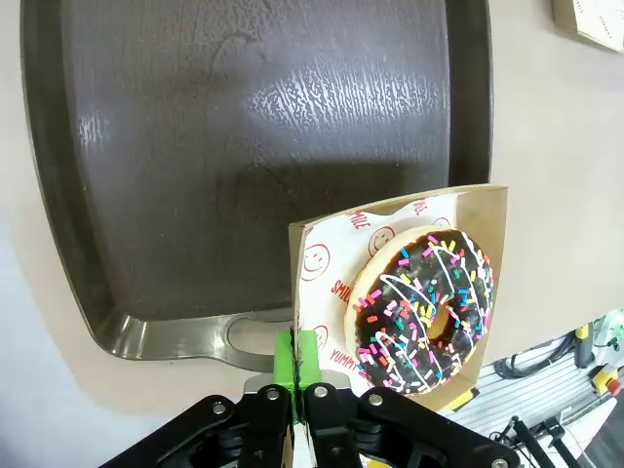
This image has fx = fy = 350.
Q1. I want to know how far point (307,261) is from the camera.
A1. 14.3 cm.

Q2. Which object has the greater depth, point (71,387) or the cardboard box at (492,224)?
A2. Point (71,387).

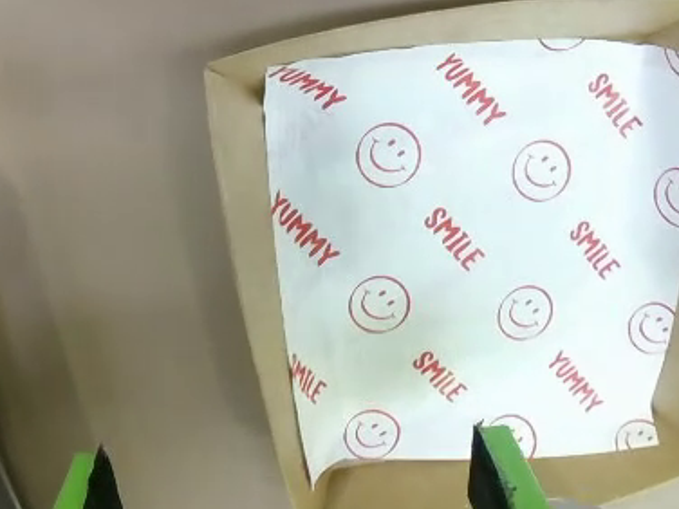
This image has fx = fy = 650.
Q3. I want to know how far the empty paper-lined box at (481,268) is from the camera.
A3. 18.9 cm.

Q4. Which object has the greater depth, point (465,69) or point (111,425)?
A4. Point (111,425).

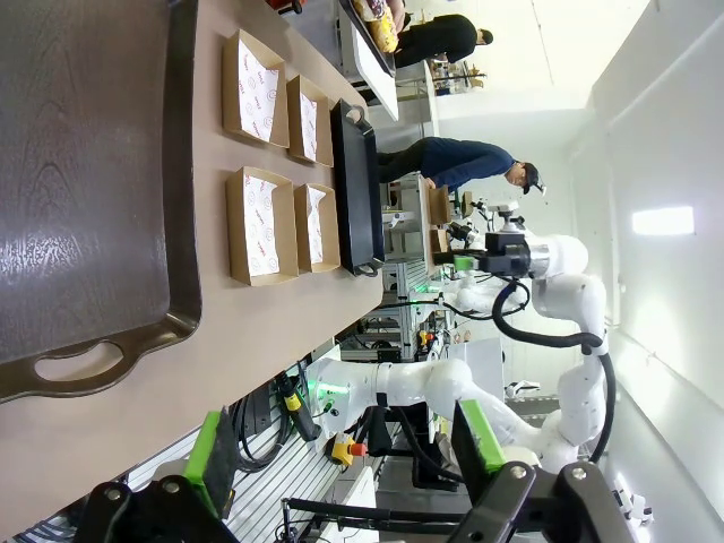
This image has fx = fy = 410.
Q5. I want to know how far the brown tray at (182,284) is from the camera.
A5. 37.7 cm.

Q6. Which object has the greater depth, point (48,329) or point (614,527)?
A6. Point (48,329).

